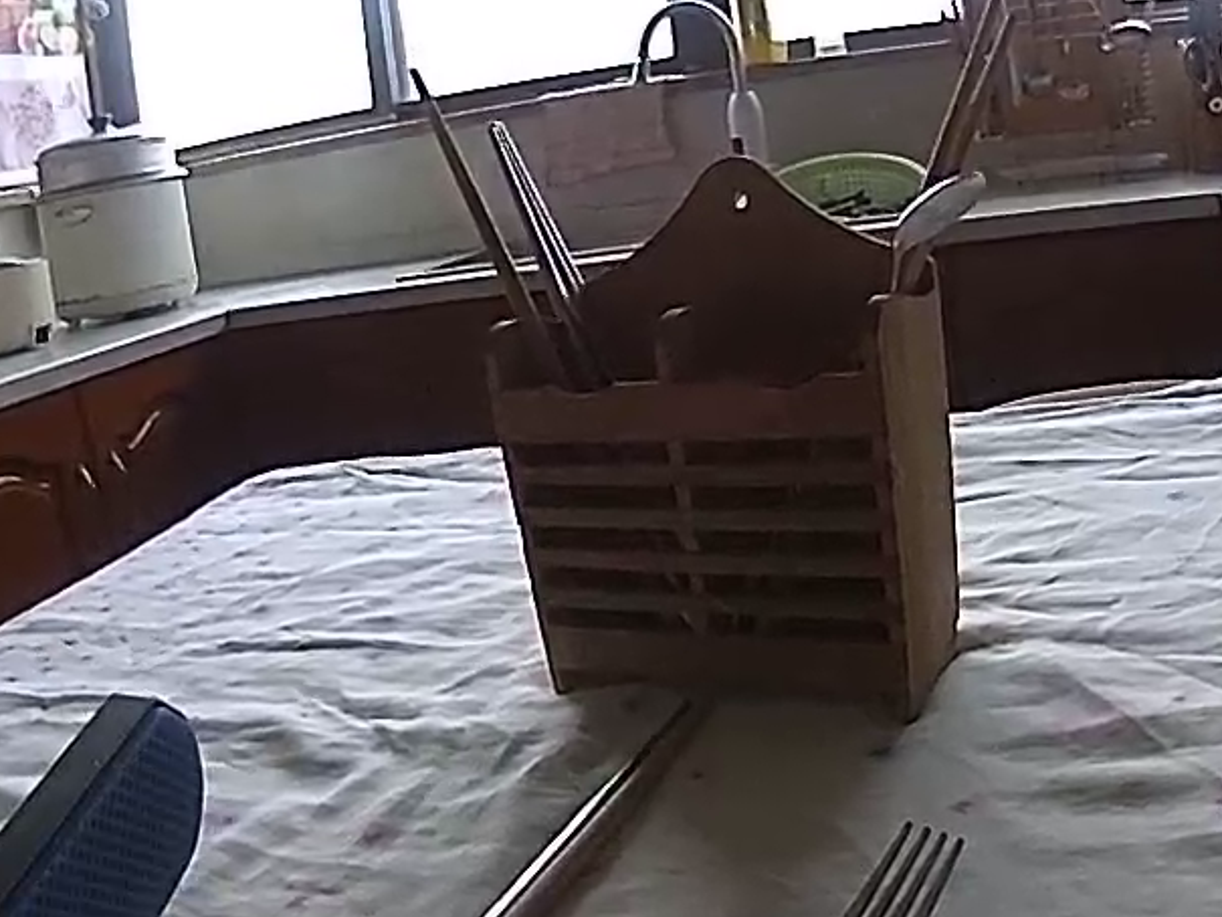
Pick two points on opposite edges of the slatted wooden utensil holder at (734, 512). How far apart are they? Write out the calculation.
Real span ≈ 19.0 cm
Edges: (707, 170), (736, 692)
Apparent span = √((736 − 707)² + (692 − 170)²) = 523 px
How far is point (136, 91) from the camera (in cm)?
256.7
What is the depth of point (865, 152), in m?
2.080
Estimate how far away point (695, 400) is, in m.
0.404
